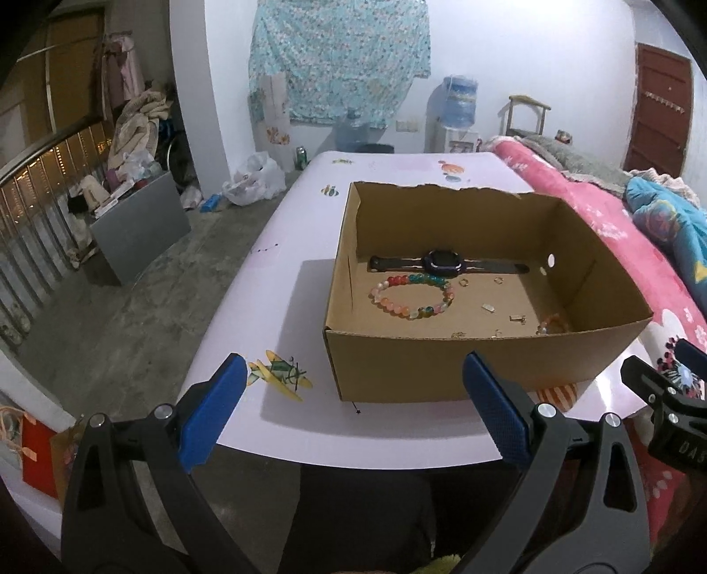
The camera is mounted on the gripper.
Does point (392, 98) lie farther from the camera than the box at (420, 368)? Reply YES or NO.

YES

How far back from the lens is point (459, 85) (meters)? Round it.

1.40 m

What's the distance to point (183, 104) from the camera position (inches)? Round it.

47 in

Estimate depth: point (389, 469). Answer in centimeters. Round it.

19 cm

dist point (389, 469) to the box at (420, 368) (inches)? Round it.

4 in

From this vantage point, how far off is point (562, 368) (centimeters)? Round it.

18 cm

